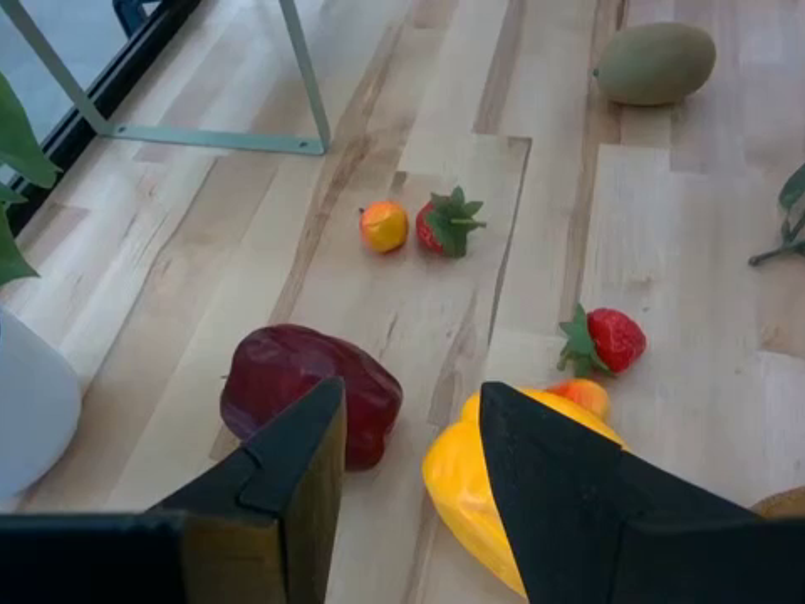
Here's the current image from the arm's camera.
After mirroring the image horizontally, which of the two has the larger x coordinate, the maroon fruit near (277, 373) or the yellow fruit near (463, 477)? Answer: The maroon fruit
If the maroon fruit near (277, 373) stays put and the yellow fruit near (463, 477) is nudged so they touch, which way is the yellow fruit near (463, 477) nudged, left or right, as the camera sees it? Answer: Left
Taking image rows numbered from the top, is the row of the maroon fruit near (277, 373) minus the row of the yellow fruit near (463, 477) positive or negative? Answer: Negative
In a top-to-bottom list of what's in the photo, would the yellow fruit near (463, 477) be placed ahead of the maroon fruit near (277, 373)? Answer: No
